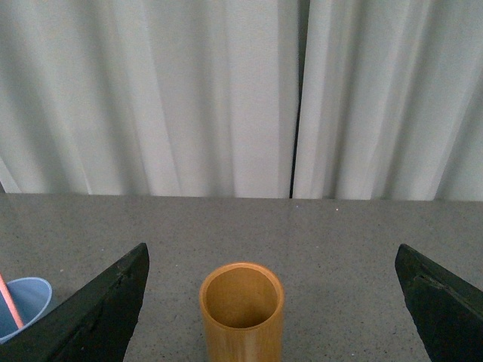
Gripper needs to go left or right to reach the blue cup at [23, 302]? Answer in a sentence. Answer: Horizontally, the blue cup at [23, 302] is offset from the gripper to the left.
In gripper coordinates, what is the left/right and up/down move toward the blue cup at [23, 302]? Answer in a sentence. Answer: To center the blue cup at [23, 302] on the tool axis, the gripper moves 10.0 in to the left and 8.4 in down.
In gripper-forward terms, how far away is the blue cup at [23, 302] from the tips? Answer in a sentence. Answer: The remaining forward travel before the fingers are even with the blue cup at [23, 302] is 5.8 in.
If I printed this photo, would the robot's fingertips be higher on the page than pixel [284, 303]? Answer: Yes.
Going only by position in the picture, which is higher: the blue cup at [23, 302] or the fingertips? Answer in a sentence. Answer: In the picture, the fingertips appear higher than the blue cup at [23, 302].
